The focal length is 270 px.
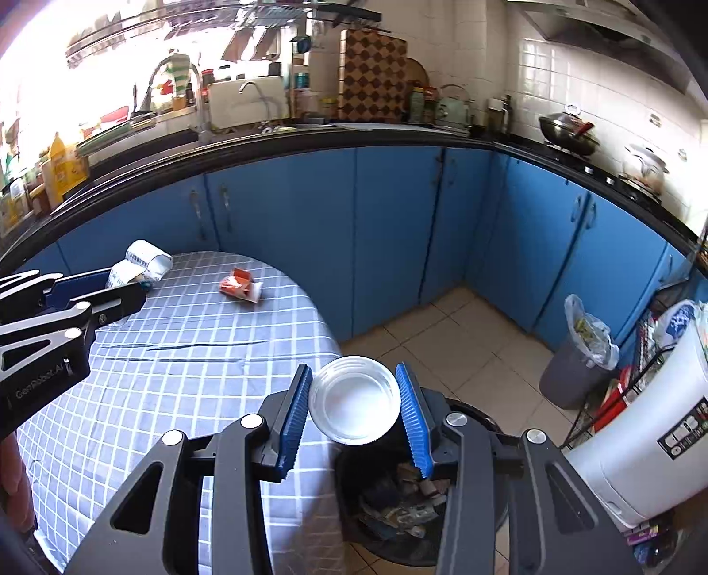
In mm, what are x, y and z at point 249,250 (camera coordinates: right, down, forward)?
(-245, -119, 599)

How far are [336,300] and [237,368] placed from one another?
2.012ft

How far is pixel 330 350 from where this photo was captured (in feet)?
0.981

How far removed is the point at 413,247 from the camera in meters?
0.956

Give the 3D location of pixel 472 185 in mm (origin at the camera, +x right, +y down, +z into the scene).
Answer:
(472, -461, 946)

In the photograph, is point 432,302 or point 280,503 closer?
point 280,503

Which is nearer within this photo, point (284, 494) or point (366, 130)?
point (284, 494)

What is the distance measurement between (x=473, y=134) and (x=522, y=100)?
1.488 feet

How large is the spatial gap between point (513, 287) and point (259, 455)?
1272 mm

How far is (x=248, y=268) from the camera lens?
16.39 inches

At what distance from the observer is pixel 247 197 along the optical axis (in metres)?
0.523

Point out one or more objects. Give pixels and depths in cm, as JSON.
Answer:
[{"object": "white plastic cup", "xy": [354, 404], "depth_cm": 11.5}, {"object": "black bin", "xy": [398, 510], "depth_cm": 37.6}]

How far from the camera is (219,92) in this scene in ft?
2.077

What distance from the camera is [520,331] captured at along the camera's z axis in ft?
3.693

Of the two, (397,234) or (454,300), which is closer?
(397,234)

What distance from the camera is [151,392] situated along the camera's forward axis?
0.235m

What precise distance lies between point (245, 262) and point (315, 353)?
23.3 cm

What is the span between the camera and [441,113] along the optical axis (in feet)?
3.388
